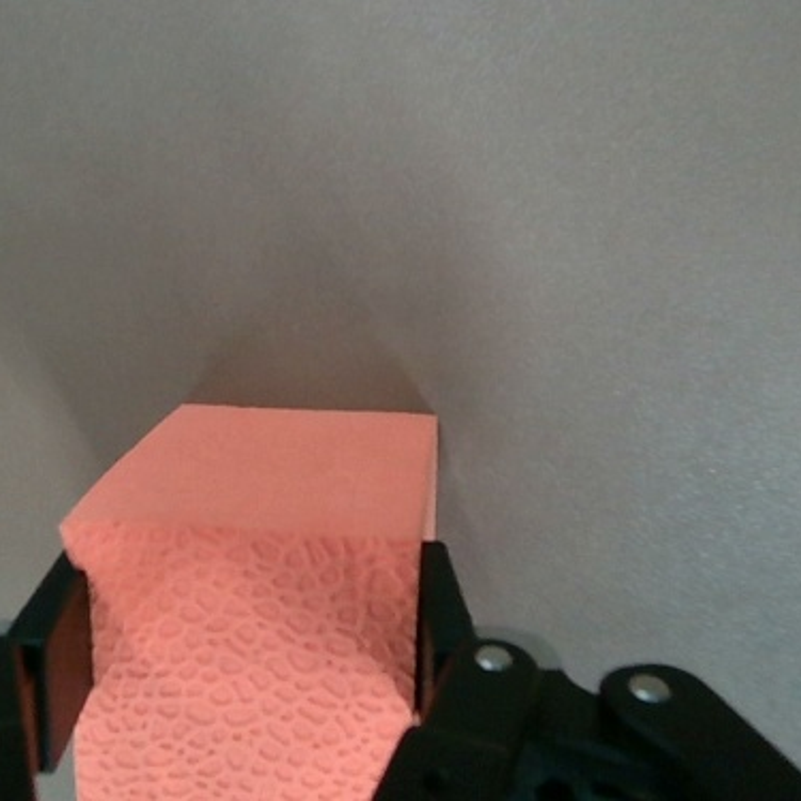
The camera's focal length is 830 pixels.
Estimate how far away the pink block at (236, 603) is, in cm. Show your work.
Real size ≈ 5.4 cm
Opposite edges: (92, 603), (415, 603)
Size in the image = 415 − 92 = 323 px
Depth = focal length × real size / size in the image = 830 × 5.4 / 323 = 13.9 cm
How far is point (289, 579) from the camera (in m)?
0.13
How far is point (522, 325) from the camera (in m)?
0.18
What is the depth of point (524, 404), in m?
0.18
